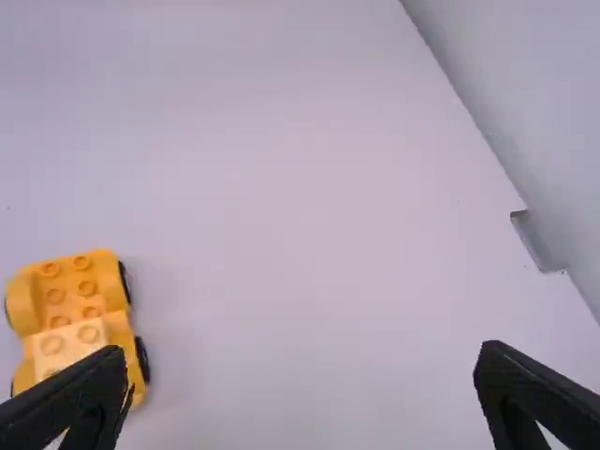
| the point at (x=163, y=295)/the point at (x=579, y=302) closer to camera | point at (x=163, y=295) |
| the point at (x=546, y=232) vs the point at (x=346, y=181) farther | point at (x=546, y=232) |
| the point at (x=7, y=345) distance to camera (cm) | 21 |
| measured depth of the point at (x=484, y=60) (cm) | 42 |
